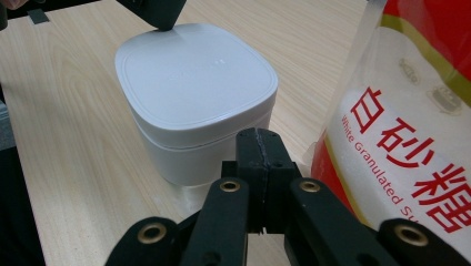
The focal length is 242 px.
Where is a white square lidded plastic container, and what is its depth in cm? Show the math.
Position in the image: (195, 83)
Edge pixels: (136, 124), (272, 68)
Span in the image = √((272 − 136)² + (124 − 68)²) = 147 px
Real span ≈ 7.4 cm
Depth = focal length × real span ÷ span in the image = 242 × 7.4 ÷ 147 = 12.2 cm
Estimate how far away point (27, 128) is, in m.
0.24
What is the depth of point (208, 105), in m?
0.11
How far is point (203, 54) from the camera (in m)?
0.14
